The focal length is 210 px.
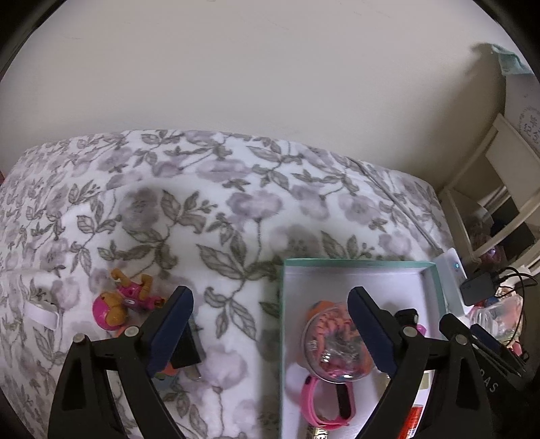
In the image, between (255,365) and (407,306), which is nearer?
(255,365)

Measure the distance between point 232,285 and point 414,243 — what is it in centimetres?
28.1

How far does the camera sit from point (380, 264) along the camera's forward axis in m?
0.22

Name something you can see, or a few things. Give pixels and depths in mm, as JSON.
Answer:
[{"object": "floral bedspread", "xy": [236, 203], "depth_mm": 259}, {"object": "shallow teal-rimmed box", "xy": [351, 262], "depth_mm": 211}, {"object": "pink watch", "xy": [321, 405], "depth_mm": 149}]

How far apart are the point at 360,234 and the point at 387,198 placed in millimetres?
114

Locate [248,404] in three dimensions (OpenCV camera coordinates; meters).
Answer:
(-0.020, 0.163, 0.146)

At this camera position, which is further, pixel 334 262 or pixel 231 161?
pixel 231 161

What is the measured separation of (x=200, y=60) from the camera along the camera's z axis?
0.24 m

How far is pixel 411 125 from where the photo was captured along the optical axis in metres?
0.30

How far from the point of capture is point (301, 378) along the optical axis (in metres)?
0.16

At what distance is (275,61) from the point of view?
24.3cm

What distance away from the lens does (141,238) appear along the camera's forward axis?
0.704ft

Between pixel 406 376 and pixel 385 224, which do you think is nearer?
pixel 406 376

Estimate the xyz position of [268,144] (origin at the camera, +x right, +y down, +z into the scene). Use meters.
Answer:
(-0.001, -0.149, 0.332)

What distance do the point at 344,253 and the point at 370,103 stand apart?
0.27 m

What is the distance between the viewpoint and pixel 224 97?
291 millimetres

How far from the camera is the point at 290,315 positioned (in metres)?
0.20

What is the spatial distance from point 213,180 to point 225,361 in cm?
22.2
